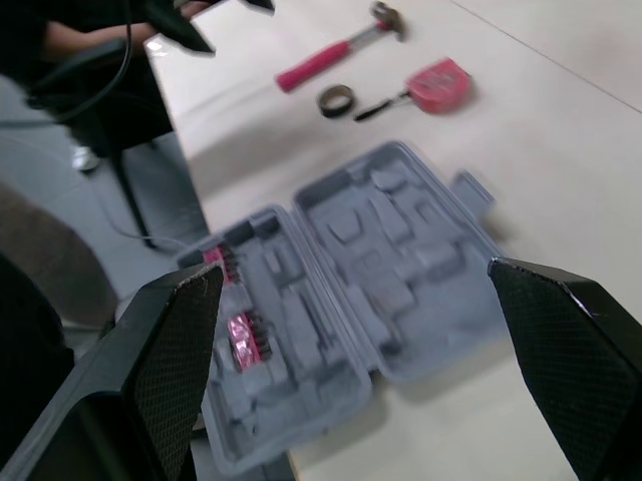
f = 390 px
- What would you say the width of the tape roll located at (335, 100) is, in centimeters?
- 4.3 centimeters
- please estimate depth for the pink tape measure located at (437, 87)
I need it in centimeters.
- 40.3 centimeters
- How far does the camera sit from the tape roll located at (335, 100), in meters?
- 0.460 meters
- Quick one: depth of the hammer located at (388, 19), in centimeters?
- 48.7 centimeters
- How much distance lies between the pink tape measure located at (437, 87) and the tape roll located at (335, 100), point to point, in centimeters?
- 11.8 centimeters
